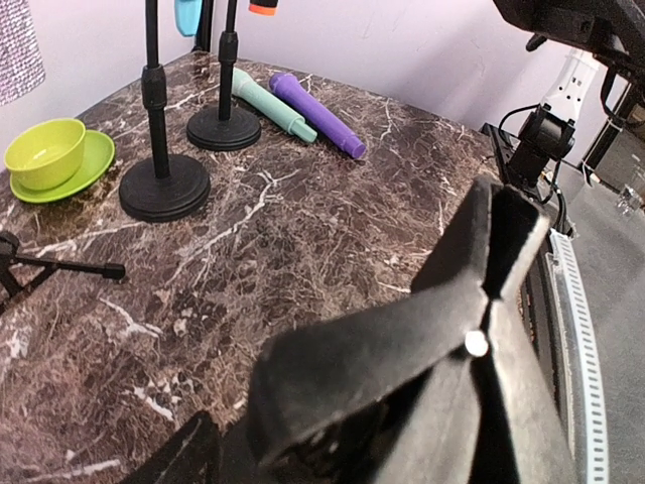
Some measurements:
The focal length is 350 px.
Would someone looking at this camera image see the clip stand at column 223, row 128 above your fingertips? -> Yes.
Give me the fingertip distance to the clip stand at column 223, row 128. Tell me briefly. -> 0.430 meters, roughly.
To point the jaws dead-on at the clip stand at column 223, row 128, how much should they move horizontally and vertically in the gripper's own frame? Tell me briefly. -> Go 0.130 meters to the left and 0.050 meters up.
